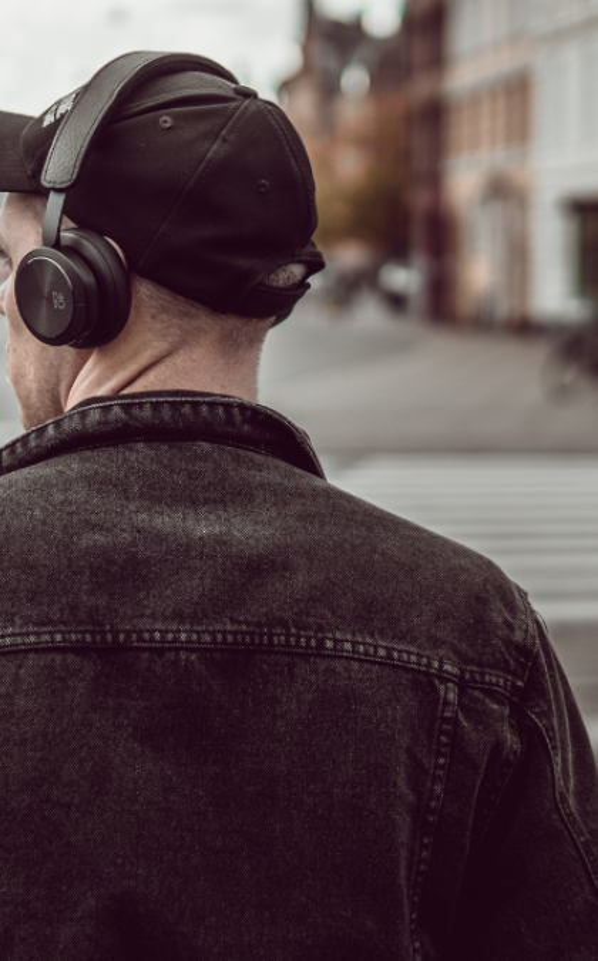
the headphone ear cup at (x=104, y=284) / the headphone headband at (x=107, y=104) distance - 11 cm
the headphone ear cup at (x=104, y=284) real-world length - 7 cm
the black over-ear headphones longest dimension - 19 cm
